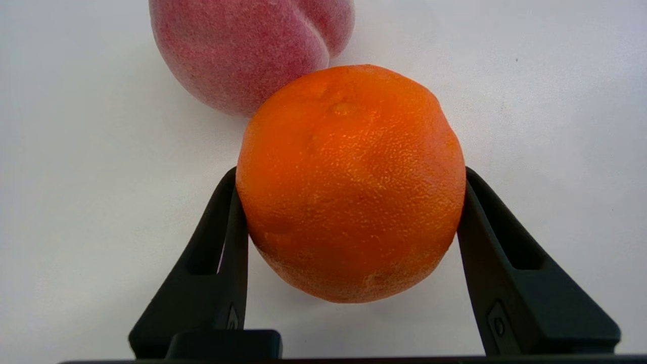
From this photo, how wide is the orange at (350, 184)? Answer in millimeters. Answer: 65 millimeters, roughly.
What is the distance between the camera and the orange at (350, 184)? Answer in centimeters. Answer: 7.8 centimeters from the camera.
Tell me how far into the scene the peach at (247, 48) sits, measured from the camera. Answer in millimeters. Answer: Its depth is about 96 millimeters.
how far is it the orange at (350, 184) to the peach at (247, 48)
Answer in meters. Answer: approx 0.053 meters
